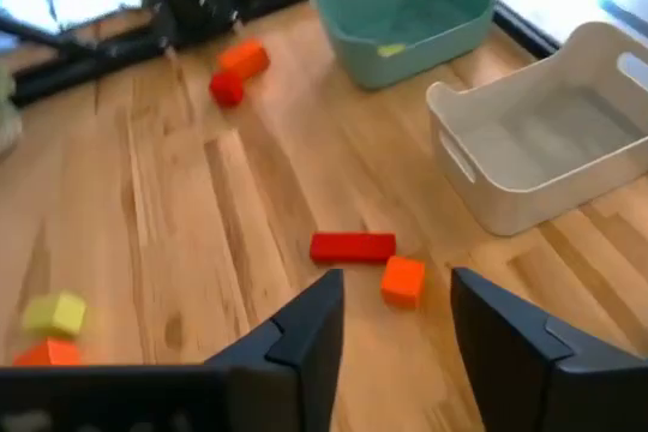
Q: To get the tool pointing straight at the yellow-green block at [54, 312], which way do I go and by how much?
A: Left 0.288 meters, down 0.144 meters
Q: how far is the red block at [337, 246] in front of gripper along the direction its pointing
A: 0.224 meters
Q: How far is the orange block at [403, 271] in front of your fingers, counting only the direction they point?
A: 0.181 meters
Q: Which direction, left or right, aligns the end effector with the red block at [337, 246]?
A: Left
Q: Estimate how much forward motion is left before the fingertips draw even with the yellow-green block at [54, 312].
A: 0.194 meters
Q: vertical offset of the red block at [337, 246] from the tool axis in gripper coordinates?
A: Down 0.093 meters
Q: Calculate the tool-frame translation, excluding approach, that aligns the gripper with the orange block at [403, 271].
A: Right 0.020 meters, down 0.095 meters
